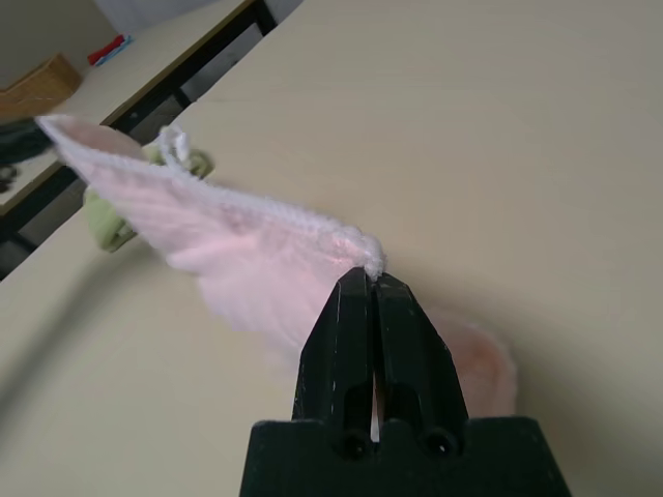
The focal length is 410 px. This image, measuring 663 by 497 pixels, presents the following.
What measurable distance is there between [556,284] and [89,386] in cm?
38.3

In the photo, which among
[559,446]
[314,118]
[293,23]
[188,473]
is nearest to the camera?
[559,446]

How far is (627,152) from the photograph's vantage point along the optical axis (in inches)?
10.60

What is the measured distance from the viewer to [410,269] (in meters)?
0.287

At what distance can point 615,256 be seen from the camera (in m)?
0.228

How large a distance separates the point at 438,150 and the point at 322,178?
0.118 metres

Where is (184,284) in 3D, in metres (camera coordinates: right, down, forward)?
(-0.139, 0.034, 0.398)

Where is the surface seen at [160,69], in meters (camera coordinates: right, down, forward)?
(-0.459, -0.494, 1.106)

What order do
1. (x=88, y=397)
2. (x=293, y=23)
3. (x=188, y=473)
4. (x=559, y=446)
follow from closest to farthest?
(x=559, y=446) < (x=188, y=473) < (x=88, y=397) < (x=293, y=23)

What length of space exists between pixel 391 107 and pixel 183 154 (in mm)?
274

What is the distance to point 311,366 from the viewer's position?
8.6cm

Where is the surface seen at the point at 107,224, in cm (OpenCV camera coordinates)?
(-28.2, -3.3, 51.7)

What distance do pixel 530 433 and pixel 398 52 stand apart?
0.550m

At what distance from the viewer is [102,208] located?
21.44 inches

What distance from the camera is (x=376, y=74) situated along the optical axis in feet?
1.694

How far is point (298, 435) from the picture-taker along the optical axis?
0.063 m

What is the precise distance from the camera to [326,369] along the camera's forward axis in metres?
0.084

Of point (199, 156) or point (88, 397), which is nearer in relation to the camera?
point (88, 397)

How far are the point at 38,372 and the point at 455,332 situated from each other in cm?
42.1

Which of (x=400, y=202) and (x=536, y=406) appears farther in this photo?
(x=400, y=202)

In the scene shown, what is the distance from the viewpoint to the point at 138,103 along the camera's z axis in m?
1.073

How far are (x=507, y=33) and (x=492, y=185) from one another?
0.241 meters

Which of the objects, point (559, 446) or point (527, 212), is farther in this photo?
point (527, 212)
